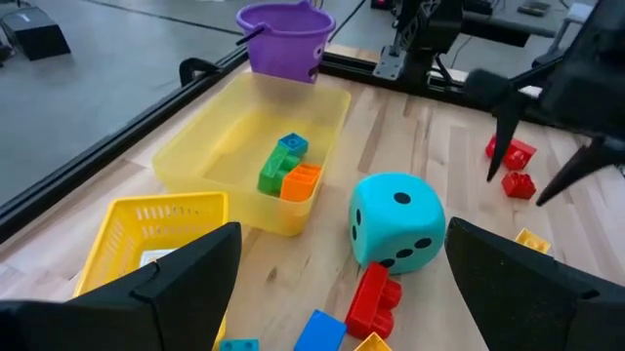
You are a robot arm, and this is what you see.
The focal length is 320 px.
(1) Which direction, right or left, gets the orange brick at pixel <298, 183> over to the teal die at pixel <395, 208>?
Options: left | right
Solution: right
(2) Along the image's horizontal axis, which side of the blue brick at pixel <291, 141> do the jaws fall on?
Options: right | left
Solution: right
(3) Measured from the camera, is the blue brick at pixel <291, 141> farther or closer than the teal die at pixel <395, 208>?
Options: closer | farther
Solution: farther
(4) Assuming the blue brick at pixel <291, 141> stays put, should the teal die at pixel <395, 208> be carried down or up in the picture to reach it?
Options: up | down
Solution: up
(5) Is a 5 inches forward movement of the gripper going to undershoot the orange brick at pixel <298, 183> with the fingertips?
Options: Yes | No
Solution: Yes
